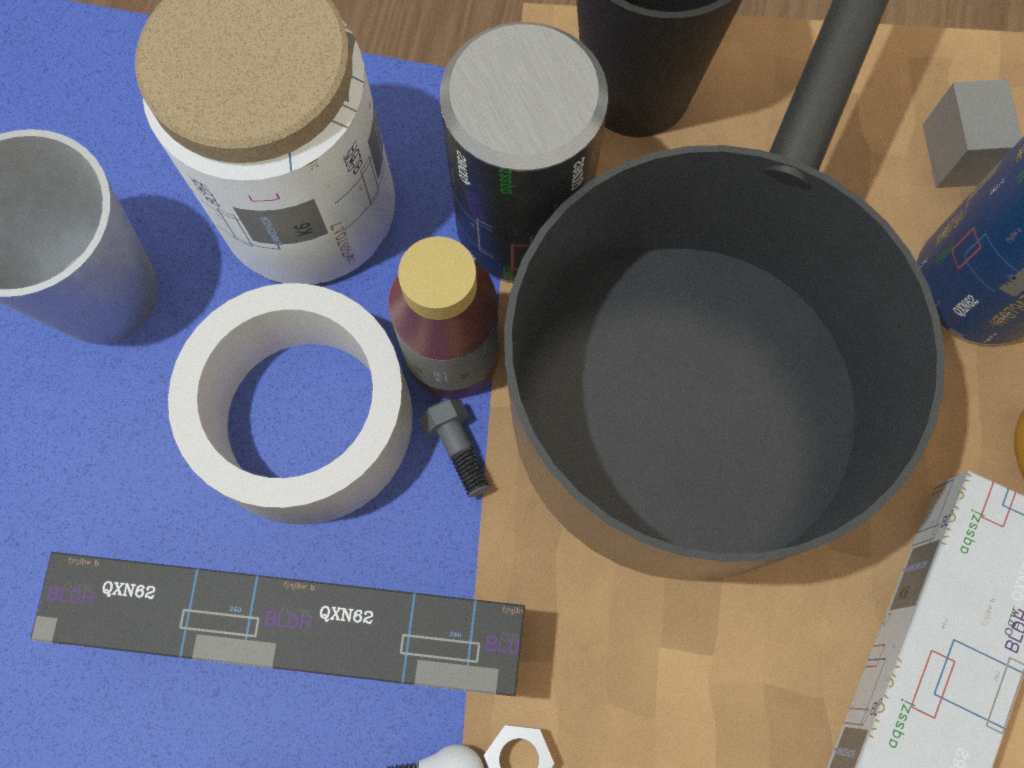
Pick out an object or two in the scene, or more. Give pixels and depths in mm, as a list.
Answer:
- block (971, 131): 481 mm
- bolt (456, 442): 463 mm

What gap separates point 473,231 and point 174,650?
220mm

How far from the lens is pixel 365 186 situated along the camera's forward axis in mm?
447

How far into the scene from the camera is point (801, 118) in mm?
417

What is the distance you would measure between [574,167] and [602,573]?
18.3 centimetres

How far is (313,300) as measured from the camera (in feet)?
1.475

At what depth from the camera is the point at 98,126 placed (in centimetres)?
52.9

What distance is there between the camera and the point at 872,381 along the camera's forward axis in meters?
0.456

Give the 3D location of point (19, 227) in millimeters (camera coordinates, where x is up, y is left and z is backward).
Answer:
(72, 225, -464)

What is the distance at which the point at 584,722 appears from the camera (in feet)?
1.453

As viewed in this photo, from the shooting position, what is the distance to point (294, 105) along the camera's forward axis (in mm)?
380

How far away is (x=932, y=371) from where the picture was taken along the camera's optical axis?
392mm

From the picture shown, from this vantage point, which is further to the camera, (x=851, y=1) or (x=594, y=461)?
(x=594, y=461)

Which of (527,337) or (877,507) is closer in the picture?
(877,507)

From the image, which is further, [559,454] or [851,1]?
[559,454]

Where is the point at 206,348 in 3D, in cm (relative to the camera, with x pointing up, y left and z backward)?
(1.6, 13.4, -44.3)

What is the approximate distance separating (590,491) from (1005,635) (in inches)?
7.16

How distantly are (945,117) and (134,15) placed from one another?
426mm
